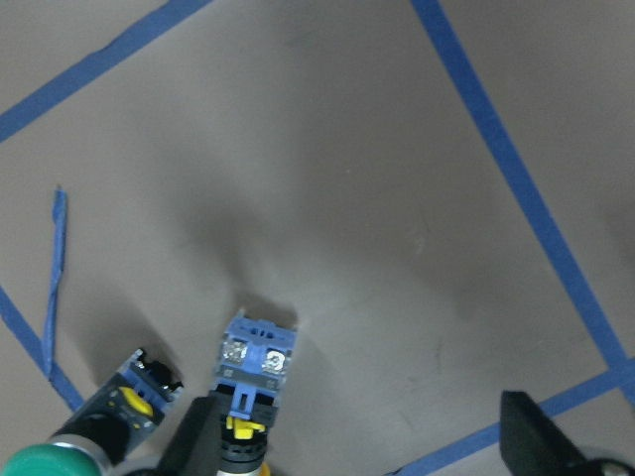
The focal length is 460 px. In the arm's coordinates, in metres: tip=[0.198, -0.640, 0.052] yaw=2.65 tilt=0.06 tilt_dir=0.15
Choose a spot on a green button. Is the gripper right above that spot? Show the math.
Green button: pixel (41, 460)
Where the gripper would land: (353, 342)
Gap right in the image ≈ -0.105 m
Gap up in the image ≈ -0.012 m
Image right, in the arm's axes = (cos(yaw), sin(yaw)) = (cos(2.65), sin(2.65)) = (-0.882, 0.472)
Image up, in the arm's axes = (-sin(yaw), cos(yaw)) = (-0.472, -0.882)
Move = gap right · image right + gap up · image up = -0.105 · (-0.882, 0.472) + (-0.012) · (-0.472, -0.882) = (0.098, -0.039) m
Goal = tip + move = (0.198, -0.640) + (0.098, -0.039) = (0.296, -0.679) m
Distance to move = √(0.098² + (-0.039)²) = 0.105 m
Lined up (within 0.02 m)? 0.105 ≥ 0.02, so no
